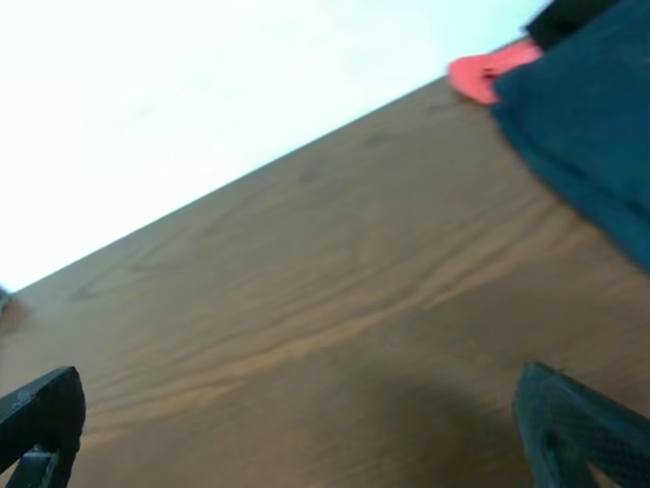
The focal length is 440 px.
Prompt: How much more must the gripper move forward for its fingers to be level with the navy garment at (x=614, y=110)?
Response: Approx. 258 millimeters.

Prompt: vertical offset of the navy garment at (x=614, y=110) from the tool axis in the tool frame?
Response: Up 27 millimeters.

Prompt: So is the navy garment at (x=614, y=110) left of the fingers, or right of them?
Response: Right.

